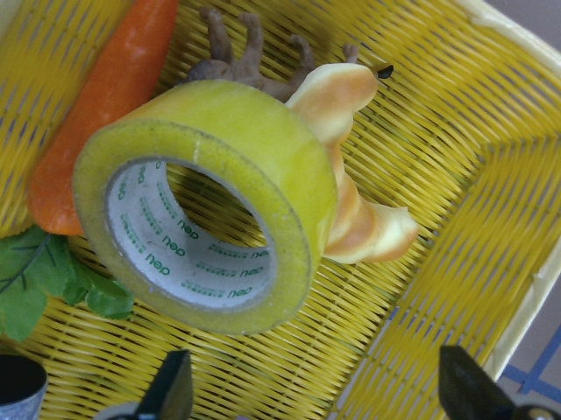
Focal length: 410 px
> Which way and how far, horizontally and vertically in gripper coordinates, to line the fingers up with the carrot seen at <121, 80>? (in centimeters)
Aligning the claw with the carrot seen at <121, 80> in the tool frame takes 9.1cm left and 11.6cm up.
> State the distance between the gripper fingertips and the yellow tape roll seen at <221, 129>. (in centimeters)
The distance separating the yellow tape roll seen at <221, 129> from the fingertips is 9.4cm.
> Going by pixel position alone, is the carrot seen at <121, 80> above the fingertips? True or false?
True.
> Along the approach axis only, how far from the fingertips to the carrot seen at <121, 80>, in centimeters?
Moving straight along its axis, the tool tip reaches the level of the carrot seen at <121, 80> after 5.2cm.
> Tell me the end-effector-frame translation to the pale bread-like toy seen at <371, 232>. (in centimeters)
The TCP reaches the pale bread-like toy seen at <371, 232> after a tool-frame translation of 3.7cm right, 3.8cm up and 7.0cm forward.
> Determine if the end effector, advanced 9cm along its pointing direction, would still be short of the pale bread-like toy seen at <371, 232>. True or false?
False
